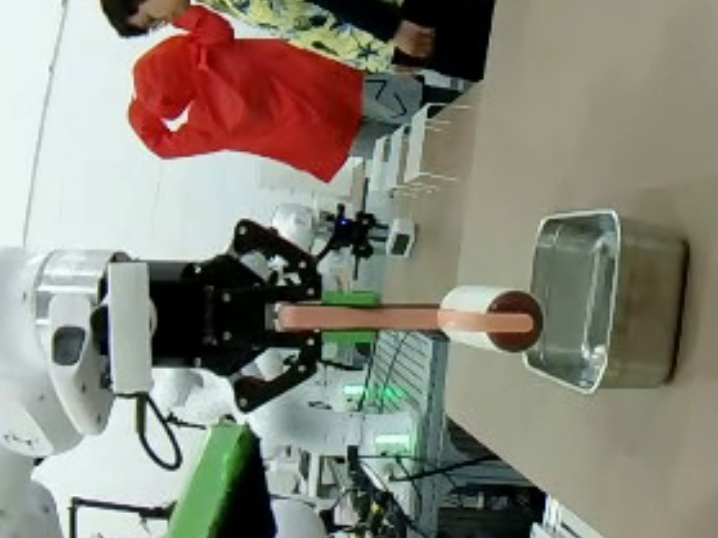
Looking at the surface at (63,60) and the surface at (413,505), what sits nearer the lens is the surface at (413,505).
In the comparison between the surface at (3,160) and the surface at (521,19), the closer to the camera is the surface at (521,19).
Measured in 3D, the distance from the surface at (63,60) to the surface at (616,361) is 13.9 feet.
From where the picture was taken, the surface at (693,202) is about 2.0 feet away.
Relative to the camera, the surface at (27,16) sits at a depth of 14.2 feet.
From where the picture was taken, the surface at (616,361) is about 1.9 feet away.
As the crow flies, the surface at (3,160) to the surface at (27,16) is 2.3 feet.
